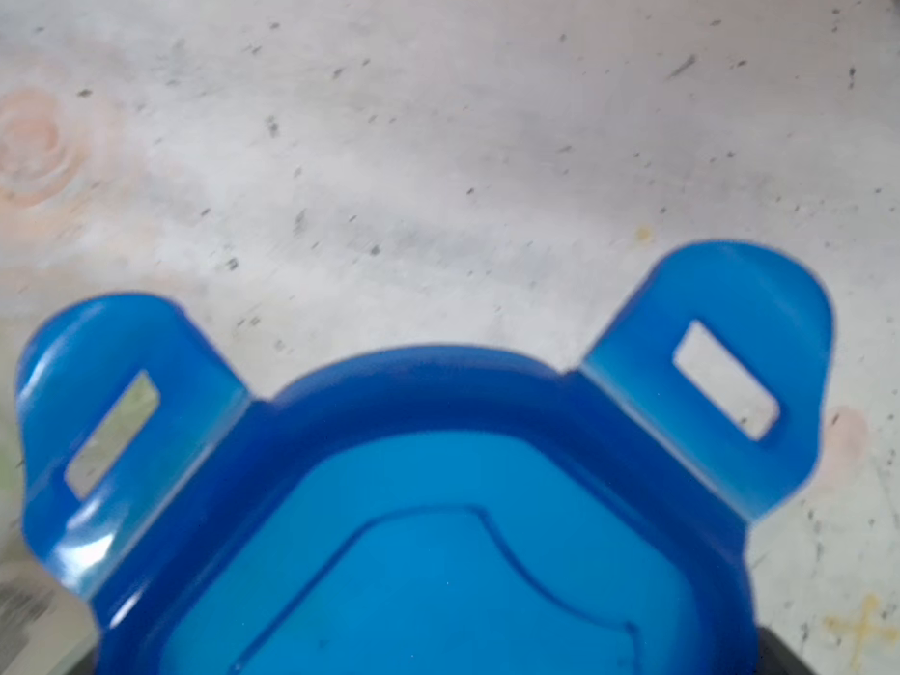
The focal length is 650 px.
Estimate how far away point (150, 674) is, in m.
0.08
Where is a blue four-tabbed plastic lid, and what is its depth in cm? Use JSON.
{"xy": [411, 581], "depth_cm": 8.1}
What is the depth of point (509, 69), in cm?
21.2
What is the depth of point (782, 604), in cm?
22.8
